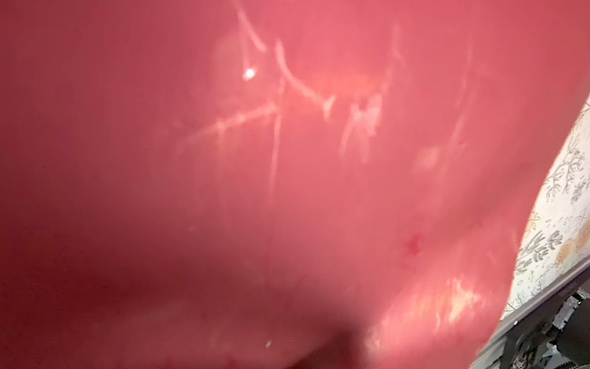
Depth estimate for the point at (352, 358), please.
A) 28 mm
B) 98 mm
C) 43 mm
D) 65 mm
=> B
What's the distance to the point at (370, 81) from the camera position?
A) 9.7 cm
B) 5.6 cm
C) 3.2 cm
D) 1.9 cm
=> B
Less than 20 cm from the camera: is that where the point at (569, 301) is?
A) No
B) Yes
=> A
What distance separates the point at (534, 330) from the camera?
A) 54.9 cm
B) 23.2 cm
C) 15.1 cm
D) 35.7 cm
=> D
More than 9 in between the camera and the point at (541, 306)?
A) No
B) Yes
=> B
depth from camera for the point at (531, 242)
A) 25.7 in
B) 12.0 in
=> B
